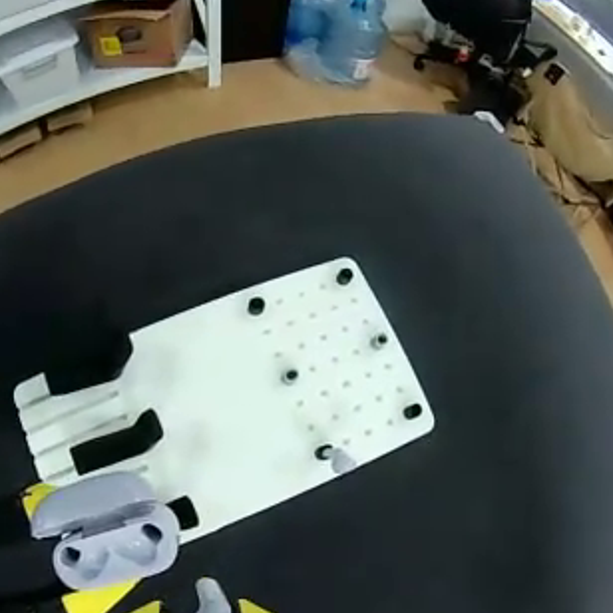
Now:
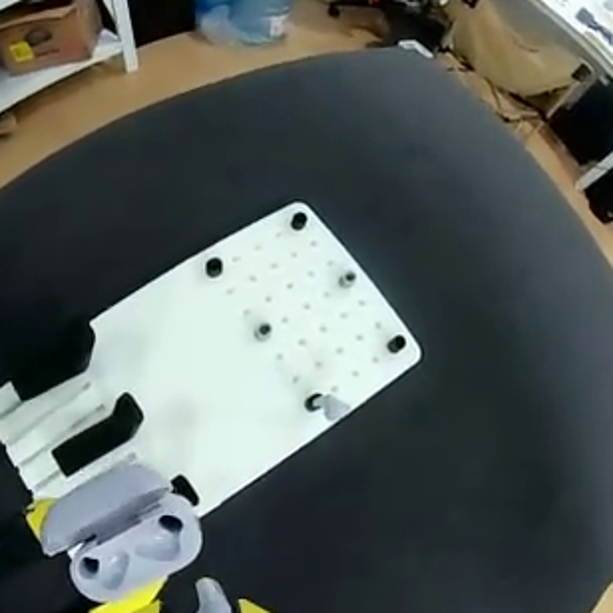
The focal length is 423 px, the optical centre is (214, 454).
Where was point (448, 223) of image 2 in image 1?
[486, 302]
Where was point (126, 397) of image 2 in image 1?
[150, 412]
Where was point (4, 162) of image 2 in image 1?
[73, 155]
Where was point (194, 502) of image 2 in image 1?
[189, 522]
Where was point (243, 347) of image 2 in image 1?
[268, 387]
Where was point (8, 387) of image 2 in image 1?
[40, 378]
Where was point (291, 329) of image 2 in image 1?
[316, 379]
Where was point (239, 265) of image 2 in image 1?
[281, 309]
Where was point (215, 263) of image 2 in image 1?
[258, 302]
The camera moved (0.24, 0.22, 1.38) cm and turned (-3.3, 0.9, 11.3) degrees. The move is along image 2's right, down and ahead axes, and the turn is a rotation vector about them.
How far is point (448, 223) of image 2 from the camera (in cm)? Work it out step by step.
Match in image 1: (486, 302)
Lens distortion: too large to triangulate
Depth ≈ 29.8 cm
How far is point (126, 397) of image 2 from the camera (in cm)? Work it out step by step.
Match in image 1: (150, 412)
Lens distortion: small
Corrected for the turn = (150, 412) rotated by (3.3, -0.9, -11.3) degrees = (133, 401)
Parallax in x = 133 - 126 = 7 px, too small to triangulate
Depth ≈ 24.5 cm
